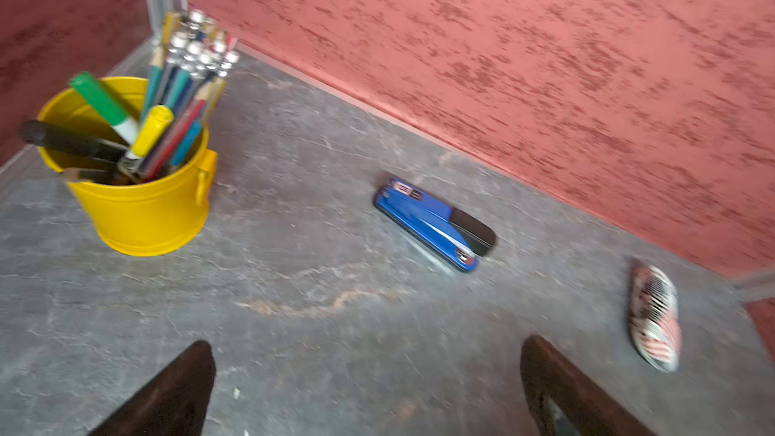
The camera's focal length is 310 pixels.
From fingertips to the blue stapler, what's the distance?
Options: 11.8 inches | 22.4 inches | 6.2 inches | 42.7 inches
11.8 inches
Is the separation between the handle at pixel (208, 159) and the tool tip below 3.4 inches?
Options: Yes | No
No
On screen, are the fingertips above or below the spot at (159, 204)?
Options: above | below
below
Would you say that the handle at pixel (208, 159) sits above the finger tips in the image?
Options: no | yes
yes
